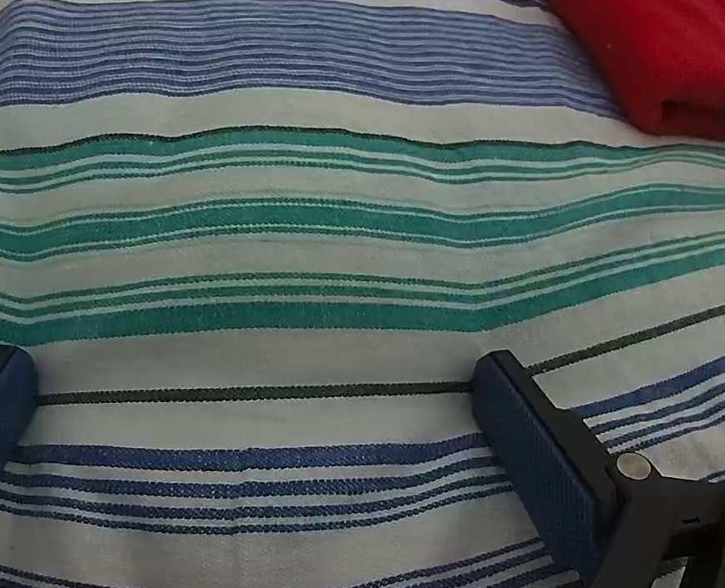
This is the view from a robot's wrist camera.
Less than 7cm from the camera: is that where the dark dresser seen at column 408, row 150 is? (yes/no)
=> No dark dresser in this image
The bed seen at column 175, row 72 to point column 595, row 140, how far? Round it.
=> About 12cm
